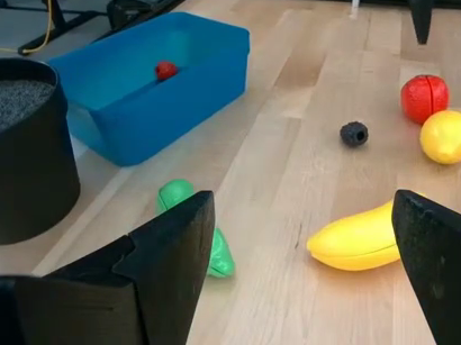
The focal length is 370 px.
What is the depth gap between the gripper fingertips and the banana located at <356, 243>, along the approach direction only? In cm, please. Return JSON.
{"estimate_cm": 9.3}
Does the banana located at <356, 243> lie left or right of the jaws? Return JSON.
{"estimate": "right"}
